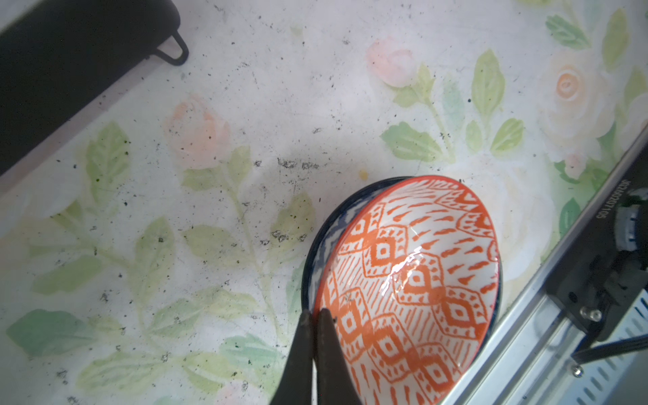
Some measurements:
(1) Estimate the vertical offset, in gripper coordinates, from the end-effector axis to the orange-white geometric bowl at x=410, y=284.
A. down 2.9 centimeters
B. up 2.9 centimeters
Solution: A
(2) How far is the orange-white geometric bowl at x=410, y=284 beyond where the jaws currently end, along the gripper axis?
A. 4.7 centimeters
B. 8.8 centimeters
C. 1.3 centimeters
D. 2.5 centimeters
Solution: A
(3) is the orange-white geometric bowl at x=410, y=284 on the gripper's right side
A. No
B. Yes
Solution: B
